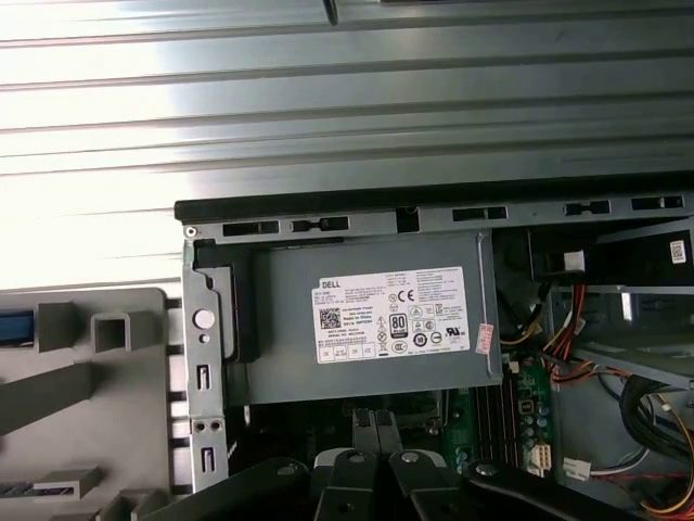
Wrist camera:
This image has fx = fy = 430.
For this image, determine the depth of the bright blue rail @ (x=14, y=326). Answer in cm. Tell me briefly.

Depth: 30.8 cm.

Estimate how far pixel (x=18, y=264) lies from the bright blue rail @ (x=14, y=326) in the physical scene. Answer in cm. Tell me briefly.

Approximately 8.7 cm.

Which is nearer to us in this shot, pixel (x=343, y=485) or the labelled power supply @ (x=370, y=321)? Tell me briefly.

Going with pixel (x=343, y=485).

Work out how far pixel (x=18, y=264) is from the camera's viewpoint. Answer in cm. Tell me briefly.

Roughly 36.8 cm from the viewpoint.

what is distance between the labelled power supply @ (x=370, y=321) and pixel (x=343, y=485)
Answer in cm. Tell me briefly.

Around 12.1 cm, point to point.

As seen in the photo, which lies farther from the camera: pixel (x=240, y=477) or pixel (x=425, y=145)? Tell me briefly.

That would be pixel (x=425, y=145).

Is it more than 90 cm from the camera to pixel (x=106, y=270)? Reply YES or NO.

NO

